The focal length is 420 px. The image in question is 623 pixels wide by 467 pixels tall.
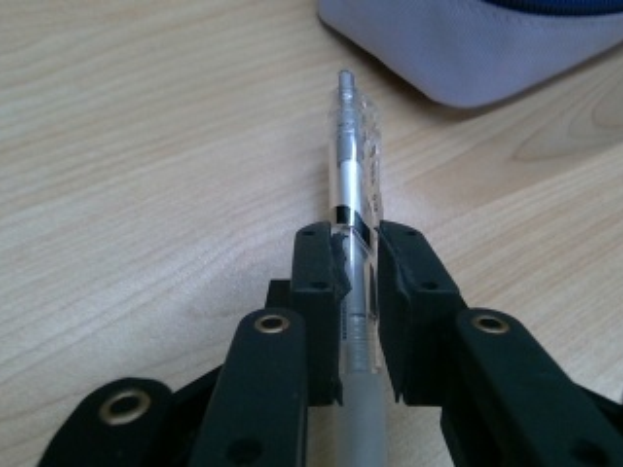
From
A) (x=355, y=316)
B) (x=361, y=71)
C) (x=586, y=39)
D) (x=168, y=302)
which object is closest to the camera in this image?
(x=355, y=316)

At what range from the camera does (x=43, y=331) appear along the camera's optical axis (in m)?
0.11

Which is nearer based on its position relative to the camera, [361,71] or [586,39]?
[586,39]

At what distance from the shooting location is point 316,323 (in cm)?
7.7

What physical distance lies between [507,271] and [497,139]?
5.7 centimetres

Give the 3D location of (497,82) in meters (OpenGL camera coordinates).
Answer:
(0.064, 0.052, -0.145)

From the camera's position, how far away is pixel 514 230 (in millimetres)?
143

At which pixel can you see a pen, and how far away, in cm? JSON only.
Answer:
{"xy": [353, 205], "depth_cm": 11.0}

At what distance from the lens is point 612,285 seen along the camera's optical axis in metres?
0.14

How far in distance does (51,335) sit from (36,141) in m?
0.07

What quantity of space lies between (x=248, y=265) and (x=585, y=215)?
0.12m

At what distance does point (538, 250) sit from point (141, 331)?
4.99 inches

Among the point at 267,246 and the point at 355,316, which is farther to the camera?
the point at 267,246

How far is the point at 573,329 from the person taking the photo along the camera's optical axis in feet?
0.42

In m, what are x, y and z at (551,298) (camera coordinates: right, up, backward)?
(0.076, -0.021, -0.132)

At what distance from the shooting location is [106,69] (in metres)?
0.16

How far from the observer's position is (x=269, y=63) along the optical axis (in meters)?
0.17

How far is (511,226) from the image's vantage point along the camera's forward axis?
0.472 feet
